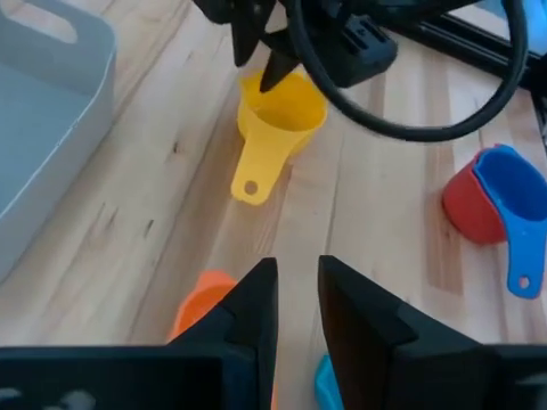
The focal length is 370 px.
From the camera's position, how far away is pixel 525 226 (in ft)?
1.008

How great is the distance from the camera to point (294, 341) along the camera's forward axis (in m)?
0.260

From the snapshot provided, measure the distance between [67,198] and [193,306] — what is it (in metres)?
0.125

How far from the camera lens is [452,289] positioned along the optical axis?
323mm

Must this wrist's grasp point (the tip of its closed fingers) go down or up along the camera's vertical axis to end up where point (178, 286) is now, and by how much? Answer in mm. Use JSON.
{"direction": "down", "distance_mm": 37}

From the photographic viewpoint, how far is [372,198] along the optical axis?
348mm

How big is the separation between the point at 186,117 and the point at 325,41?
0.157m

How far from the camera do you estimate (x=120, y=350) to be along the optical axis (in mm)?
35

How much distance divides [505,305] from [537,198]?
0.339 ft

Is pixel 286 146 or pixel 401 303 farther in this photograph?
pixel 286 146

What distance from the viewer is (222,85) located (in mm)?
365

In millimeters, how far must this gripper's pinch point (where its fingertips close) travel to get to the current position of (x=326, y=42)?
161

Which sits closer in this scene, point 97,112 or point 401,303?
point 401,303

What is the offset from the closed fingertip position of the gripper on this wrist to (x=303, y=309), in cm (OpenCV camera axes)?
(1.5, 5.7, 16.4)

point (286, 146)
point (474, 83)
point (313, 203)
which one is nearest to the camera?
point (286, 146)

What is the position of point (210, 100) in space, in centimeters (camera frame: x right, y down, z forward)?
(-6.0, -9.9, 35.0)

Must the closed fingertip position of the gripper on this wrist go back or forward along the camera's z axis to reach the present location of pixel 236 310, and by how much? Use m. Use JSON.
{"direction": "back", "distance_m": 0.039}

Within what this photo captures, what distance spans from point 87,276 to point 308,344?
0.159m

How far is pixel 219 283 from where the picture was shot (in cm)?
23.4

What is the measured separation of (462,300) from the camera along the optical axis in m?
0.321

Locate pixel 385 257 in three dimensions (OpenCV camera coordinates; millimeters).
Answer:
(96, 46, 319)

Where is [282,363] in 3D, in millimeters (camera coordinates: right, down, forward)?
(6, 108, 249)

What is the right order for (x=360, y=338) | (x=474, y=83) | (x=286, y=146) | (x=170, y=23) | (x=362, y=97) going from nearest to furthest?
(x=360, y=338), (x=286, y=146), (x=170, y=23), (x=362, y=97), (x=474, y=83)

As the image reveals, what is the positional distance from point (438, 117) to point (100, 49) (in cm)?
36.8

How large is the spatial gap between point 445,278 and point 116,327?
0.882 ft

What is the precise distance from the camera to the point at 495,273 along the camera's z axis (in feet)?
1.138

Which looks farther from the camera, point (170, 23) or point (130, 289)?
point (170, 23)
